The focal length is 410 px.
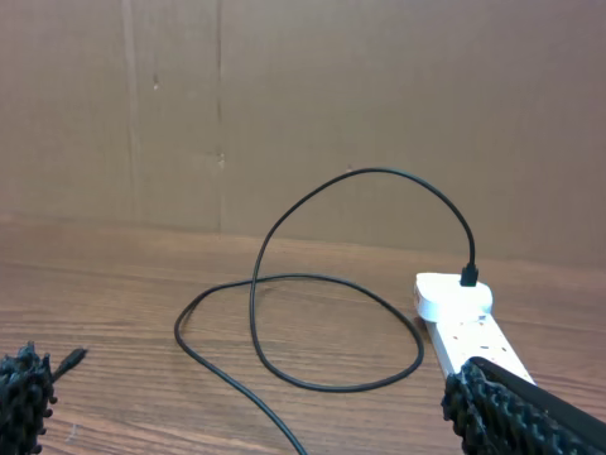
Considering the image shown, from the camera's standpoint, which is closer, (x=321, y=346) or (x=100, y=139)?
(x=321, y=346)

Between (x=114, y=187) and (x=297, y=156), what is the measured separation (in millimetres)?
307

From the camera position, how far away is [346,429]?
321mm

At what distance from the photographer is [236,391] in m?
0.346

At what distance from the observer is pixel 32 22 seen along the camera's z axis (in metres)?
0.572

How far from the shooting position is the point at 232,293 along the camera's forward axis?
487mm

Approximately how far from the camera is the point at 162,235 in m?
0.632

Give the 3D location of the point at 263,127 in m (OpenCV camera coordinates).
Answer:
(-0.060, -0.147, 0.599)

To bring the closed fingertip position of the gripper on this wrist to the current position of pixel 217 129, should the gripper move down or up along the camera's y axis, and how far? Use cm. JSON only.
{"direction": "up", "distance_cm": 18.1}

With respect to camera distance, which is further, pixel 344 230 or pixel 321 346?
pixel 344 230

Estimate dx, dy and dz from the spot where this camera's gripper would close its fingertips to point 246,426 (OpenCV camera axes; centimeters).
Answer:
(-3.4, 12.0, 22.0)

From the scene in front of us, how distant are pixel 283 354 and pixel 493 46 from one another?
1.513 ft

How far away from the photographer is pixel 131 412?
1.034 ft

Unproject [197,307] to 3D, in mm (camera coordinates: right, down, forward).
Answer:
(-121, 91, 457)

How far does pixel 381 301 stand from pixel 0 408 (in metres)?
0.446

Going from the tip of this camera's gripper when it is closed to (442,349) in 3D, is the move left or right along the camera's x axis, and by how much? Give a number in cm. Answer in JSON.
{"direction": "right", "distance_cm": 13.8}

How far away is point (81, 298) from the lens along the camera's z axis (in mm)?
454

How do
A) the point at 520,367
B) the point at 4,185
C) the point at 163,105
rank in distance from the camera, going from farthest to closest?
1. the point at 4,185
2. the point at 163,105
3. the point at 520,367

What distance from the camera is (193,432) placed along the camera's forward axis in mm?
305

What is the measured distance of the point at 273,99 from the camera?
0.586 m

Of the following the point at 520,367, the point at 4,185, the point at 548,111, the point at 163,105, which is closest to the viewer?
the point at 520,367

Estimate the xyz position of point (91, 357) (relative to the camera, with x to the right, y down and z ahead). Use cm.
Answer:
(-20.1, 12.3, 37.0)

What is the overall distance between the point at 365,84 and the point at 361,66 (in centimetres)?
2.4

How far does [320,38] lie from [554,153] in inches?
13.77

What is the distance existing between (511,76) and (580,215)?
0.218m

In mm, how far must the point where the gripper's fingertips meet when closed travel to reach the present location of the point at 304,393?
279
